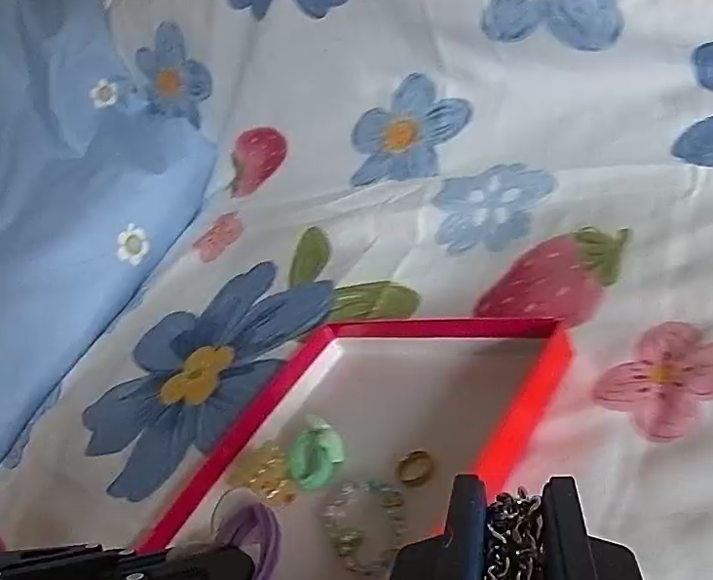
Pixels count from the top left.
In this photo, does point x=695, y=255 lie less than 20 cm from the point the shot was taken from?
No.
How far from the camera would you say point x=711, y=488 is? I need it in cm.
Roughly 22 cm.
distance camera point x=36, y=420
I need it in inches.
Roughly 25 in.
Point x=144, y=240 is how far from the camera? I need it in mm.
Roughly 763 mm.
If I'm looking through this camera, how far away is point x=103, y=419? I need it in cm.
Roughly 57 cm.
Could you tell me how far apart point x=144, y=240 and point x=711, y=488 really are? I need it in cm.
Roughly 72 cm.
